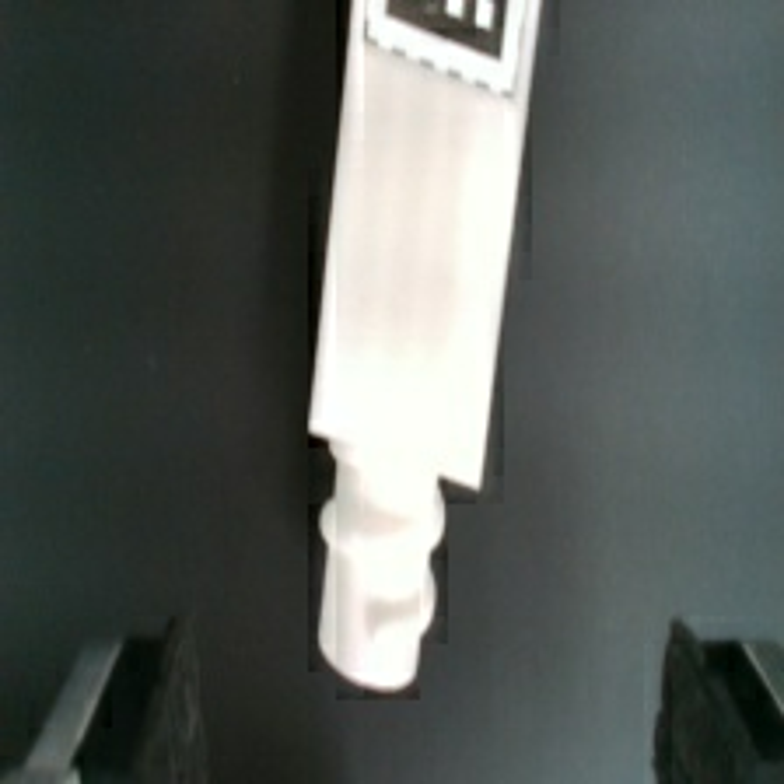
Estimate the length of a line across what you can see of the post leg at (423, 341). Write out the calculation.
Actual size ≈ 3.1 cm
Edges: (319, 330), (493, 350)
Size in the image = √((493 - 319)² + (350 - 330)²) = 175 px
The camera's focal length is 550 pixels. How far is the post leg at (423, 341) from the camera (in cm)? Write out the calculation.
Distance from the camera = focal length × actual size / size in the image = 550 × 3.1 / 175 = 9.7 cm
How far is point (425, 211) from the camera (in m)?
0.096
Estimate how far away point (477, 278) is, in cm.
9.8
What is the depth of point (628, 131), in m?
0.126
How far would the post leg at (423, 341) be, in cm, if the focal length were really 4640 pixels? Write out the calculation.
Distance from the camera = focal length × actual size / size in the image = 4640 × 3.1 / 175 = 82.2 cm
